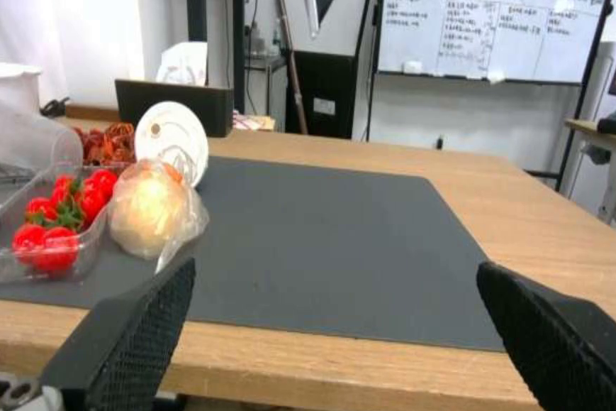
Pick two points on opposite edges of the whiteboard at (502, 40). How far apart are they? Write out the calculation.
True size ≈ 145.3 cm
Opposite edges: (379, 40), (592, 40)
Apparent size = 592 - 379 = 213 px
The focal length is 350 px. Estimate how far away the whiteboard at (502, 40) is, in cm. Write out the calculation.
Depth = focal length · true size / apparent size = 350 · 145.3 / 213 = 238.8 cm
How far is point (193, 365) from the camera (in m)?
0.219
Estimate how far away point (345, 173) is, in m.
0.572
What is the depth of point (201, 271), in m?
0.306
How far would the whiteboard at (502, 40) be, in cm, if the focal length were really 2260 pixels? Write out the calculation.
Depth = focal length · true size / apparent size = 2260 · 145.3 / 213 = 1541.7 cm
